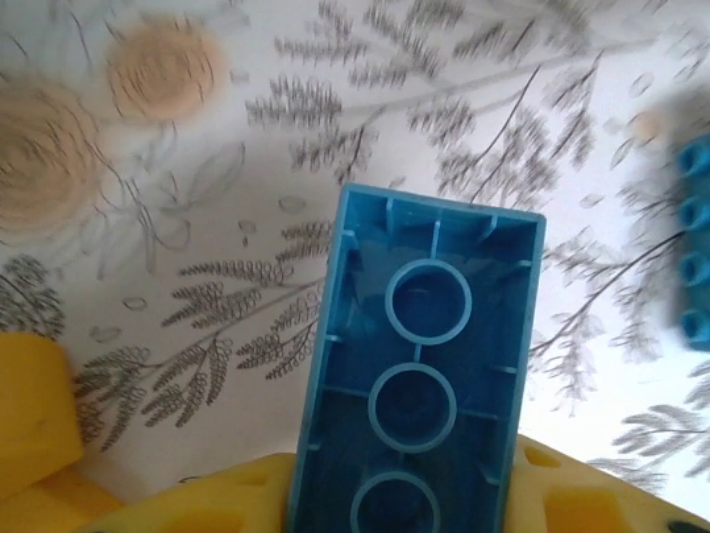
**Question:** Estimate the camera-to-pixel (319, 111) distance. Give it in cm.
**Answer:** About 14.2 cm

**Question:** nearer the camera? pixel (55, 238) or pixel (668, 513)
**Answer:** Pixel (668, 513)

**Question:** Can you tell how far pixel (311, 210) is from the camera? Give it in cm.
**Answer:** About 14.0 cm

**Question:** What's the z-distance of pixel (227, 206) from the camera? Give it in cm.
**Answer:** About 13.8 cm

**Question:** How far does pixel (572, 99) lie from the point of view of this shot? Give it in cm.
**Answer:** About 15.0 cm

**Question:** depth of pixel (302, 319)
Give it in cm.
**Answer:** About 13.8 cm

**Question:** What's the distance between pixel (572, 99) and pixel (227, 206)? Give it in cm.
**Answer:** About 10.5 cm

